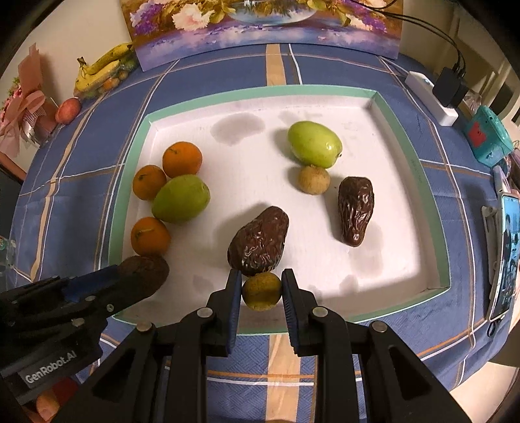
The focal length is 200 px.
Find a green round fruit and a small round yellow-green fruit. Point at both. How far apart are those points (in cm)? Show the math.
Green round fruit: pixel (185, 196), depth ≈ 14.1 cm
Small round yellow-green fruit: pixel (260, 290), depth ≈ 11.1 cm
Offset across the image ≈ 8.2 cm
Depth offset = 14.1 − 11.1 = 3.0 cm
Straight-line distance = √(offset across the image² + depth offset²) = √(8.2² + 3.0²) = 8.7 cm
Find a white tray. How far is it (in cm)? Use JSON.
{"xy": [398, 269], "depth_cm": 14.0}
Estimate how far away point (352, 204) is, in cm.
13.5
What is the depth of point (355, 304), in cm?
13.7
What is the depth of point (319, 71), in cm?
22.4
